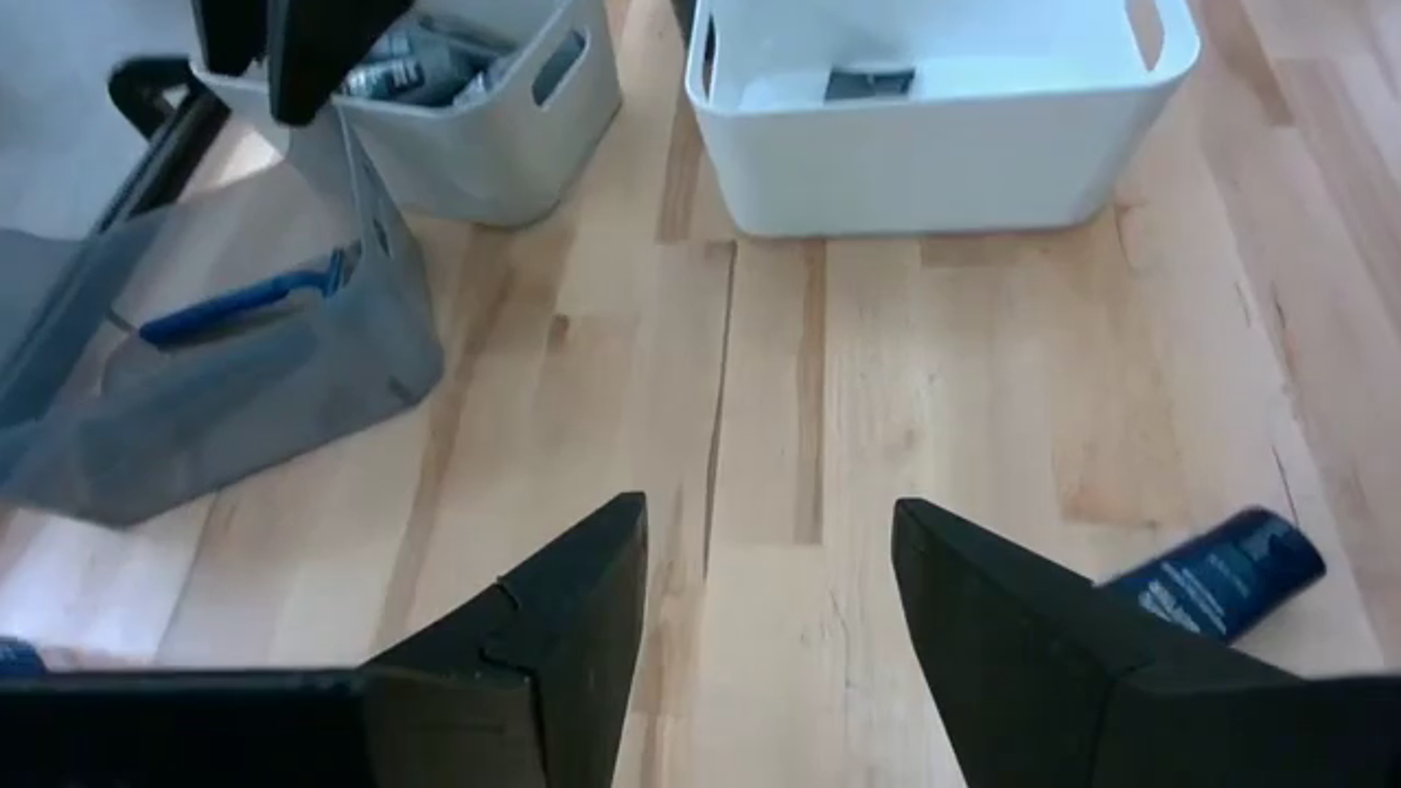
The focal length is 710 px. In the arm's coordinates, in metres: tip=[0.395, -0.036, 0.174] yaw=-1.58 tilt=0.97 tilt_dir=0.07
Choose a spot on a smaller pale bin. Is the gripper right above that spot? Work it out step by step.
Smaller pale bin: pixel (471, 132)
Spot straight below the gripper: (794, 730)
Offset right in the picture ≈ -0.127 m
Offset up in the picture ≈ 0.239 m
Picture right, in the arm's axes = (cos(yaw), sin(yaw)) = (cos(-1.58), sin(-1.58)) = (-0.009, -1.000)
Picture up, in the arm's axes = (-sin(yaw), cos(yaw)) = (1.000, -0.009)
Move = offset right × picture right + offset up × picture up = -0.127 × (-0.009, -1.000) + 0.239 × (1.000, -0.009) = (0.240, 0.125) m
Target = tip + move = (0.395, -0.036) + (0.240, 0.125) = (0.635, 0.089) m
Length of the move = √(0.240² + 0.125²) = 0.271 m
Lined up (within 0.02 m)? 0.271 ≥ 0.02, so no
